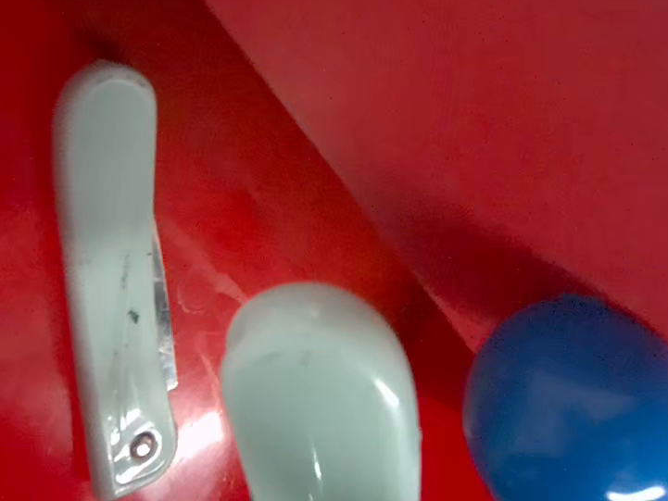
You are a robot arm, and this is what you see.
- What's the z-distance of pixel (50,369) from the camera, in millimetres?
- It's about 157 mm away.
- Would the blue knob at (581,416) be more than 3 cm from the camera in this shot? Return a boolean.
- true
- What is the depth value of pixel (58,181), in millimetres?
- It's roughly 139 mm from the lens.
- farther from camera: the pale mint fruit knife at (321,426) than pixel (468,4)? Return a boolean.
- true
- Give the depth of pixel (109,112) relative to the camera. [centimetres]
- Approximately 13.6 cm.
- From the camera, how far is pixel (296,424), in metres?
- 0.081 m, roughly.
